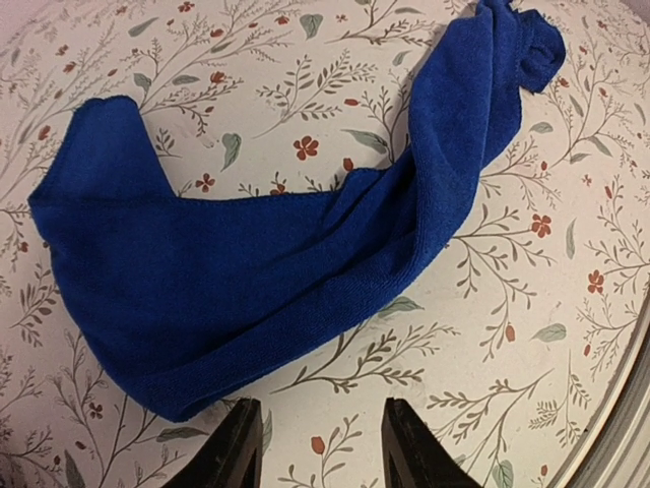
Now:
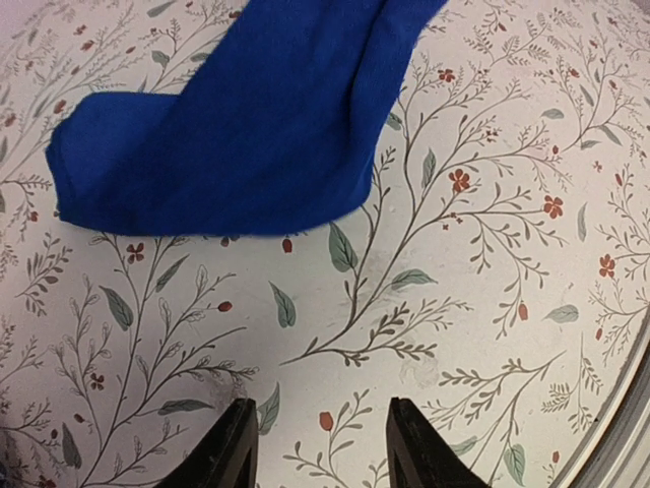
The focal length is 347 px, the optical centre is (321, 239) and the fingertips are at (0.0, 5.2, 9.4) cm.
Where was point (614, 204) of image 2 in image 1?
[604, 218]
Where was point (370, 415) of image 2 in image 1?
[360, 438]
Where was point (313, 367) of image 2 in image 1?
[303, 394]
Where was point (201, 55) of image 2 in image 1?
[183, 78]
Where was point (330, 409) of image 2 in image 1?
[321, 433]
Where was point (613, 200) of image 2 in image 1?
[603, 214]
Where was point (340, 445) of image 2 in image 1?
[332, 467]
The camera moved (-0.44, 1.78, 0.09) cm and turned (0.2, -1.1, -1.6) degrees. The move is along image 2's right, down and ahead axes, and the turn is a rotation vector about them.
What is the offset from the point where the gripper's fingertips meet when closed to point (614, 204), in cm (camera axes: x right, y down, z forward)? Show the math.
In image 1: (604, 218)
Lens distortion: too large to triangulate
Estimated depth ≈ 20.2 cm
Right of the camera ≈ 22.8 cm
Down from the camera ≈ -2.7 cm
Offset = (right, down, depth) - fingertips = (22.8, -2.7, 20.2) - (0.0, 5.2, 9.4) = (22.8, -7.9, 10.8) cm
Between the fingers? no
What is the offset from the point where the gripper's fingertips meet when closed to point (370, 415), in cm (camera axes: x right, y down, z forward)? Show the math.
In image 1: (360, 438)
Lens distortion: too large to triangulate
Estimated depth ≈ 17.1 cm
Right of the camera ≈ 2.6 cm
Down from the camera ≈ 9.6 cm
Offset = (right, down, depth) - fingertips = (2.6, 9.6, 17.1) - (0.0, 5.2, 9.4) = (2.6, 4.4, 7.7) cm
Between the fingers? no
